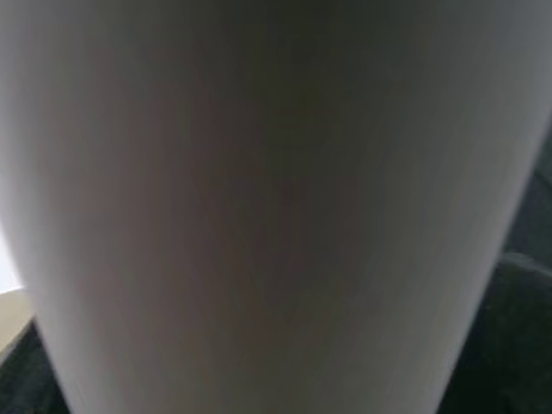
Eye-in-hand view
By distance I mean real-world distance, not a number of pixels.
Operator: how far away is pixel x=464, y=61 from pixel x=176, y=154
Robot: The distance of pixel x=176, y=154 from pixel x=464, y=61 is about 0.03 m.
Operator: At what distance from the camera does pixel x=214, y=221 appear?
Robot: From where the picture was taken, pixel x=214, y=221 is about 0.05 m away.
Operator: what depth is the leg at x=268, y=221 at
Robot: Looking through the camera, the leg at x=268, y=221 is about 0.05 m away.
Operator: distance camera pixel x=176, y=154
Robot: Relative to the camera, pixel x=176, y=154 sits at a depth of 0.05 m.
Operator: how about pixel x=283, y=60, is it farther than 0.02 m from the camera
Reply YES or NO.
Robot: YES
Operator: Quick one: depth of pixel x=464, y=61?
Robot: Pixel x=464, y=61 has a depth from the camera of 0.05 m.
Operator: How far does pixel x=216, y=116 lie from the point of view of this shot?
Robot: The distance from the camera to pixel x=216, y=116 comes out to 0.04 m.
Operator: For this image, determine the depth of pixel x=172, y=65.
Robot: The depth at pixel x=172, y=65 is 0.04 m.
